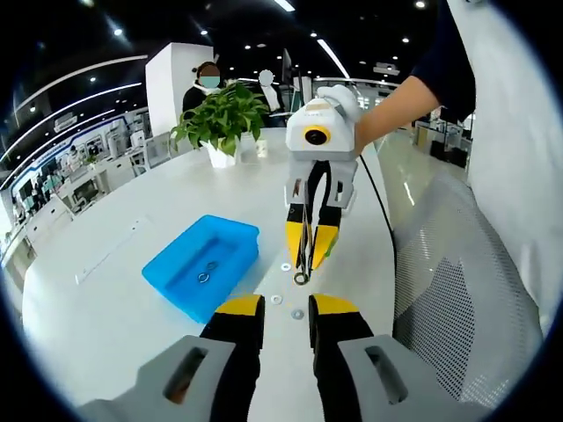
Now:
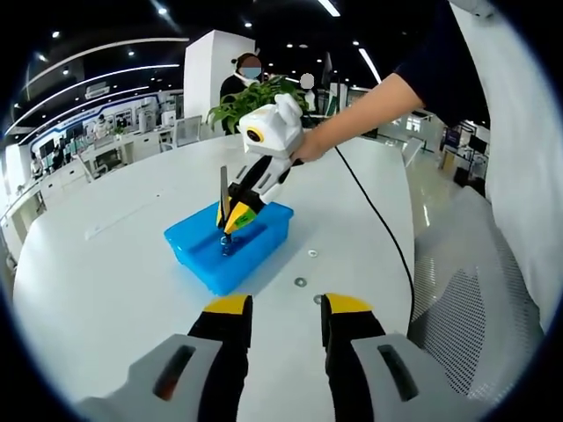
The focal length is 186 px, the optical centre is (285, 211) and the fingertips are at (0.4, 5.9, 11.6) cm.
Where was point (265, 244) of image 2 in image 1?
[238, 265]
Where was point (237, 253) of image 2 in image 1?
[212, 278]
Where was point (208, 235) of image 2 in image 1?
[184, 263]
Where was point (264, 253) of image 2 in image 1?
[238, 274]
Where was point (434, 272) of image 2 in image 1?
[414, 262]
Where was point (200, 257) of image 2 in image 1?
[179, 287]
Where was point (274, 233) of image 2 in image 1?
[244, 253]
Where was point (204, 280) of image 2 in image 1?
[185, 311]
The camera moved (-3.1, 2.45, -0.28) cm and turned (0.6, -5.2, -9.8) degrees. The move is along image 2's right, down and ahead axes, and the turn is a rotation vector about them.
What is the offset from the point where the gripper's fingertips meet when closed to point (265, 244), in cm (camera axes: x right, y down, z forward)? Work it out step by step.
In image 1: (238, 265)
Lens distortion: too large to triangulate
Estimated depth ≈ 25.3 cm
Right of the camera = (x − centre x) × depth / focal length = (265 − 285) × 25.3 / 186 = -2.7 cm
Down from the camera = (y − centre y) × depth / focal length = (244 − 211) × 25.3 / 186 = 4.5 cm
From the fingertips = (right, down, depth) − fingertips = (-2.7, 4.5, 25.3) − (0.4, 5.9, 11.6) = (-3.1, -1.4, 13.7) cm
Between the fingers? no
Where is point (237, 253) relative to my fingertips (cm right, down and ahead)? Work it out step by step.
In image 1: (212, 278)
Lens distortion: too large to triangulate
Estimated depth ≈ 20.2 cm
Right of the camera ≈ -5.4 cm
Down from the camera ≈ 4.7 cm
From the fingertips = (right, down, depth) − fingertips = (-5.4, 4.7, 20.2) − (0.4, 5.9, 11.6) = (-5.8, -1.2, 8.6) cm
Between the fingers? no
